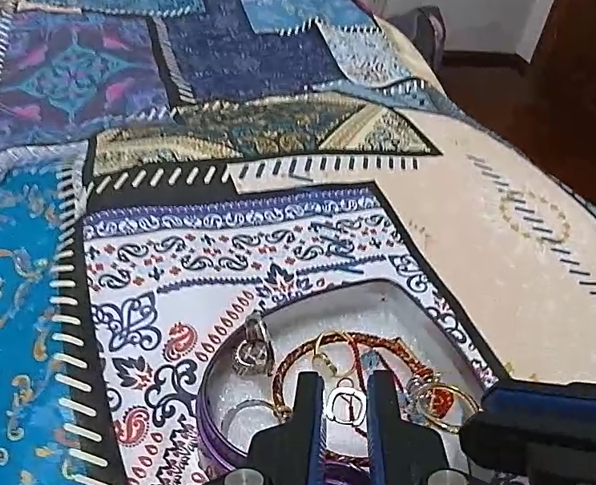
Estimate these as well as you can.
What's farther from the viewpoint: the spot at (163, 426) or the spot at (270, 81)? The spot at (270, 81) is further away.
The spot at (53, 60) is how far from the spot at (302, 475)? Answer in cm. Roughly 52.4 centimetres in a straight line.
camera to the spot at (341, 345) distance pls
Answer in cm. Depth: 18.4 centimetres.
